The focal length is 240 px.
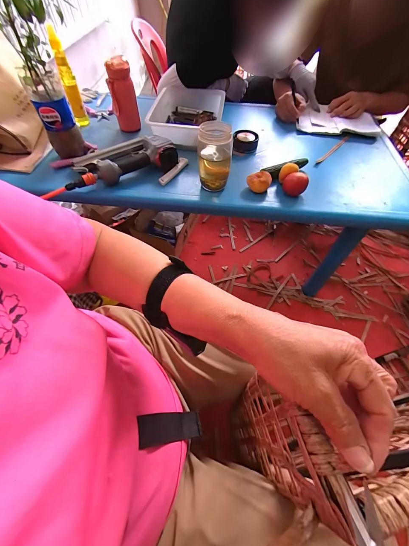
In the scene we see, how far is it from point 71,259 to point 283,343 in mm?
213

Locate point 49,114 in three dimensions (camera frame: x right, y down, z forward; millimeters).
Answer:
(-344, -354, 519)

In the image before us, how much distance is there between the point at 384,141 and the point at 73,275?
917mm

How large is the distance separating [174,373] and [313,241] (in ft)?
3.19

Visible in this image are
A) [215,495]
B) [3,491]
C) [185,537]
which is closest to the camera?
[3,491]

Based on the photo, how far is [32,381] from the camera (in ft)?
0.59

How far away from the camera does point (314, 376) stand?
172mm

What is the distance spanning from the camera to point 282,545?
18.7 cm

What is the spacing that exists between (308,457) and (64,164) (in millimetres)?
723

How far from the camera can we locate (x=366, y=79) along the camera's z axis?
85.4 cm

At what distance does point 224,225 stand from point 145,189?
2.064 ft

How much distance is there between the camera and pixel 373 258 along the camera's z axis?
42.36 inches

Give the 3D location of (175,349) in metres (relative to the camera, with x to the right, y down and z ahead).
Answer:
(-0.047, 0.121, 0.398)

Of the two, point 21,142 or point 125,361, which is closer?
point 125,361

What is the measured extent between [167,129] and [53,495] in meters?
0.69

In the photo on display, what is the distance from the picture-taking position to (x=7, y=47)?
567 millimetres

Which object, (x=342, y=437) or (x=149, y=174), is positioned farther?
(x=149, y=174)

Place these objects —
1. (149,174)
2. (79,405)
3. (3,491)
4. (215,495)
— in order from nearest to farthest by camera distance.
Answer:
(3,491), (79,405), (215,495), (149,174)

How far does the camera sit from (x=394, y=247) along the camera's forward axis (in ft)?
3.59

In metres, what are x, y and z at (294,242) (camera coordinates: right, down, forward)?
(0.414, -0.143, 1.085)

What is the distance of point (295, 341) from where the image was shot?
180 mm

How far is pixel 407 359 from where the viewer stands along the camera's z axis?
31.90 inches

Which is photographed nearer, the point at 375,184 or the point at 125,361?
the point at 125,361
